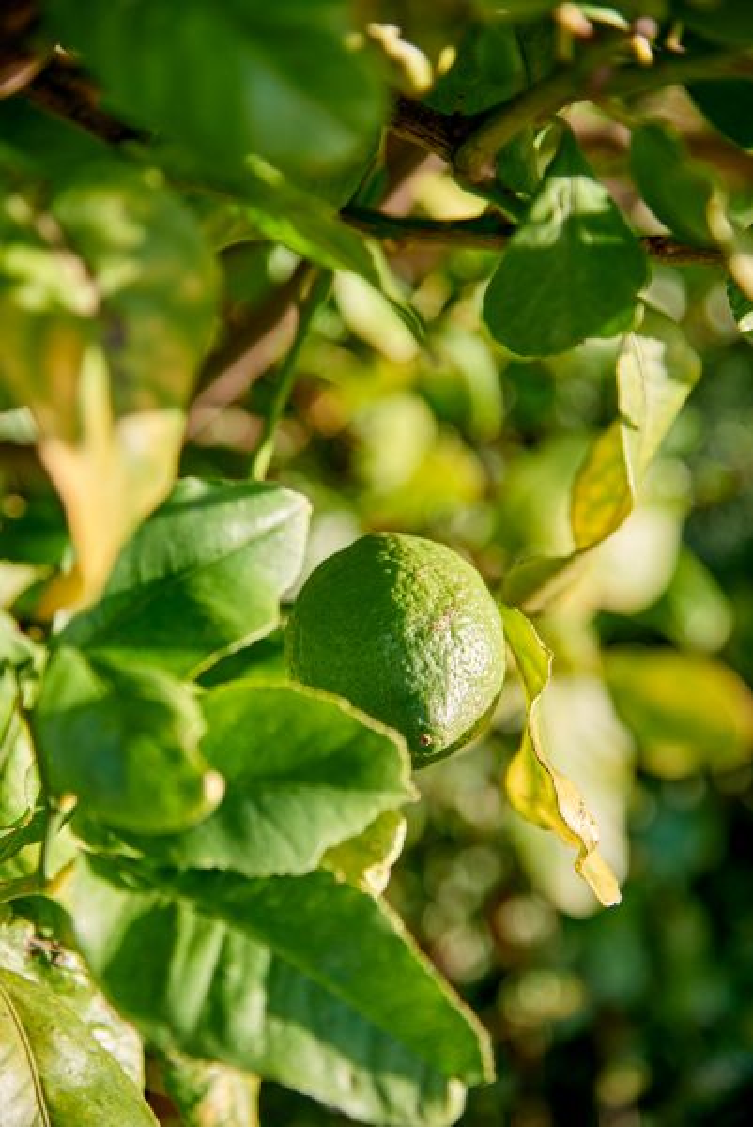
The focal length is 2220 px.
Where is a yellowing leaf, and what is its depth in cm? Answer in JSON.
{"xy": [618, 455], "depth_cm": 55.5}
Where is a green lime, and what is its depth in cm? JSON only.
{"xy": [402, 639], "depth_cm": 50.9}
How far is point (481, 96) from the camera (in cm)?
49.4
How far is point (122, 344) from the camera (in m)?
0.381
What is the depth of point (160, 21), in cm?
37.8
